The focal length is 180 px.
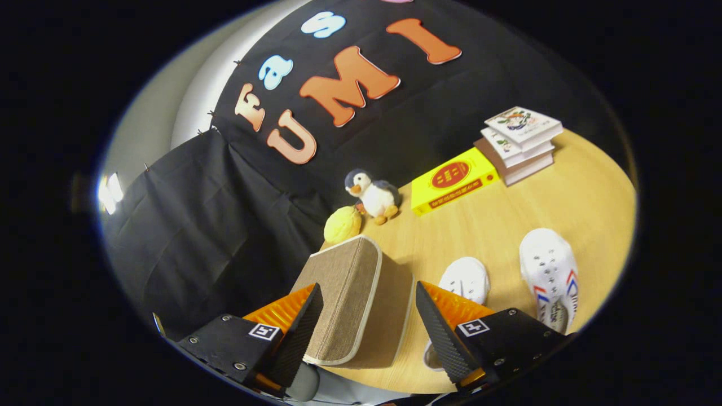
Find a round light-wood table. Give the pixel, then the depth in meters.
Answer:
[507, 225], 0.304 meters

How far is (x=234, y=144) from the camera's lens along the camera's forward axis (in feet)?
3.245

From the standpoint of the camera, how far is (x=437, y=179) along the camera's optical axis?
558 millimetres

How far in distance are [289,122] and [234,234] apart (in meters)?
0.811

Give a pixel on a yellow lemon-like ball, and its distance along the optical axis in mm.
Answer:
[342,224], 676 mm

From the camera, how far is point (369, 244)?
32.4cm

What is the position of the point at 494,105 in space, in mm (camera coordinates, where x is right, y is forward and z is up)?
(487, 461, 460)

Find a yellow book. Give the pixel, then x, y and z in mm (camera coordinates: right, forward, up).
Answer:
(451, 180), at (249, 501, 100)

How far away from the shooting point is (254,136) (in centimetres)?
90.4

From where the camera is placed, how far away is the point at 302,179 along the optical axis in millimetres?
1035

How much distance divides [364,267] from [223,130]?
147.8 cm

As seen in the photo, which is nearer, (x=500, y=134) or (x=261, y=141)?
(x=500, y=134)

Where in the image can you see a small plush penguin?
(372, 194)

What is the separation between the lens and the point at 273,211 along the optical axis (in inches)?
44.90

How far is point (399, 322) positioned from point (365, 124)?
0.777 m

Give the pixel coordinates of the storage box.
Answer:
(350, 299)

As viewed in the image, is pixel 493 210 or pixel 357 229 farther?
pixel 357 229

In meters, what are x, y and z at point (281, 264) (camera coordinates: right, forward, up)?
(-0.571, 1.088, -0.410)

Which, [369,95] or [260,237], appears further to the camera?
[260,237]

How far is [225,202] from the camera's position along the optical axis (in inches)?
36.27

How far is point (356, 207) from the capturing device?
72.8 centimetres

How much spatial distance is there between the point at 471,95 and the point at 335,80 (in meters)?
0.543
